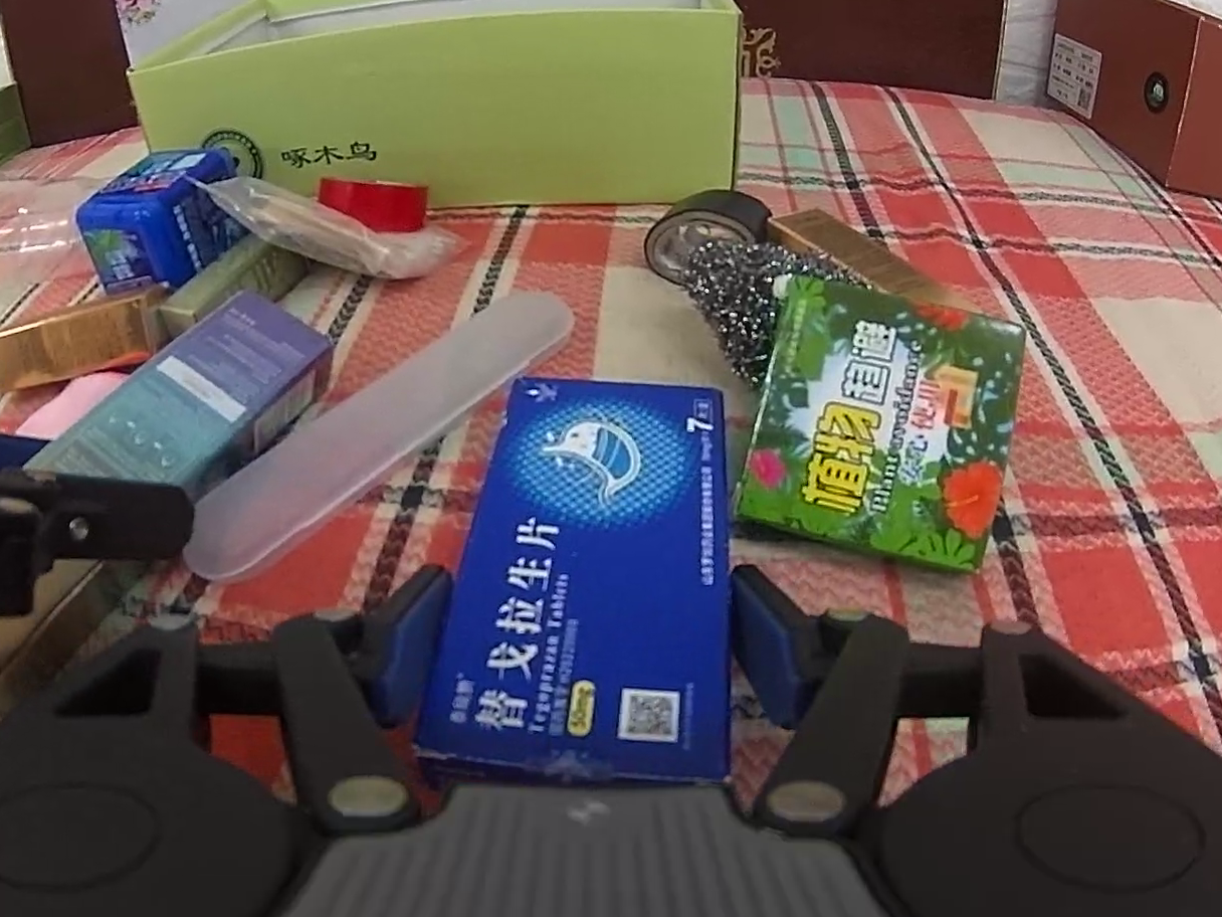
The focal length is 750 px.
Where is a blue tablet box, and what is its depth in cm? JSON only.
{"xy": [581, 663], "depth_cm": 11.6}
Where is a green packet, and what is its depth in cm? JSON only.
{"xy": [882, 431], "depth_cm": 16.0}
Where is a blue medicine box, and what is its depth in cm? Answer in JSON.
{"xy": [151, 227], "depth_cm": 24.3}
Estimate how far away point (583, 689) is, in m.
0.112
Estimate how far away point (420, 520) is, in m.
0.183
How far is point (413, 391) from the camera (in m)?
0.219
